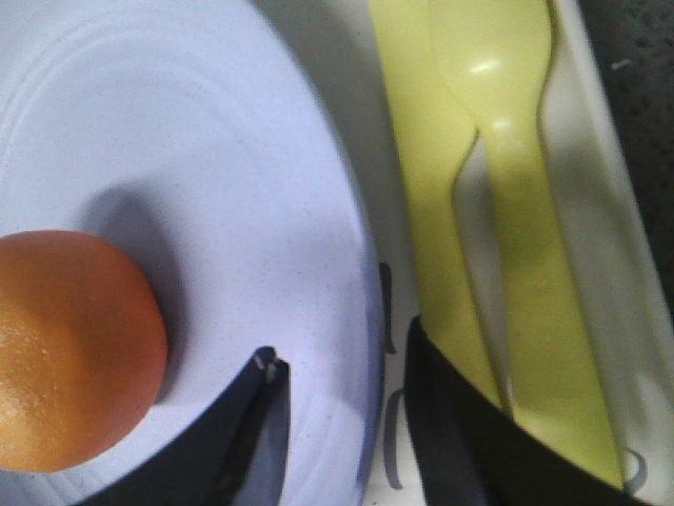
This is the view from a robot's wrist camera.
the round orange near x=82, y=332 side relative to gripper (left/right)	Left.
